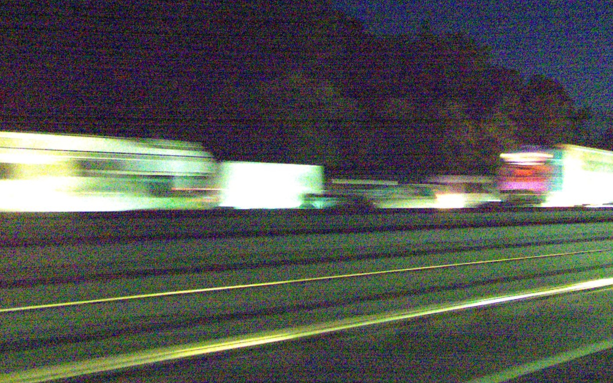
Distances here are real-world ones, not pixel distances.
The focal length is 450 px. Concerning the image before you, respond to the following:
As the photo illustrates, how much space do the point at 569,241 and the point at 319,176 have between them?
4.89m

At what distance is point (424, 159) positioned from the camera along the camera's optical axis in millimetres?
72927

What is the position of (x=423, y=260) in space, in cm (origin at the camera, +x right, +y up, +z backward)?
(97, -55, -365)

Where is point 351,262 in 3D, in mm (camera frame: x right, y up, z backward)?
(342, -509, -3300)

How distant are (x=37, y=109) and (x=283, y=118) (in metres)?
33.9

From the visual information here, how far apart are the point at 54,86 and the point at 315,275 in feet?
244

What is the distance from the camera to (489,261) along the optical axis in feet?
13.5

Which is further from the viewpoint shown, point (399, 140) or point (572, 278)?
point (399, 140)

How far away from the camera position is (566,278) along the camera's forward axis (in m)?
4.68

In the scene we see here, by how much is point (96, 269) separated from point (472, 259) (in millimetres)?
3038

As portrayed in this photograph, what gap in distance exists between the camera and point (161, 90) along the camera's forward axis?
192ft

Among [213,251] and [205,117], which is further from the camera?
[205,117]

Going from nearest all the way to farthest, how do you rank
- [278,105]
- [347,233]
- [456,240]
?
[347,233] → [456,240] → [278,105]

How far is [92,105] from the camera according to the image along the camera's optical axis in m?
61.7

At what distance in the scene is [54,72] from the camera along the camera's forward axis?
65378 millimetres

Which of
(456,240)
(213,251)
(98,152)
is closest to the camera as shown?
(213,251)

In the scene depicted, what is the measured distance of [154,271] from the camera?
270cm

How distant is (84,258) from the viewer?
97.0 inches

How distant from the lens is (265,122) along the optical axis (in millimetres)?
57384

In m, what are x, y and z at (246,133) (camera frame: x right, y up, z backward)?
(-7.50, 6.99, -56.61)

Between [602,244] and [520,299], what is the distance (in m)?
1.11

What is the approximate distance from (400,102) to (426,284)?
7141cm

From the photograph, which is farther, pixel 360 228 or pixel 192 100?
pixel 192 100
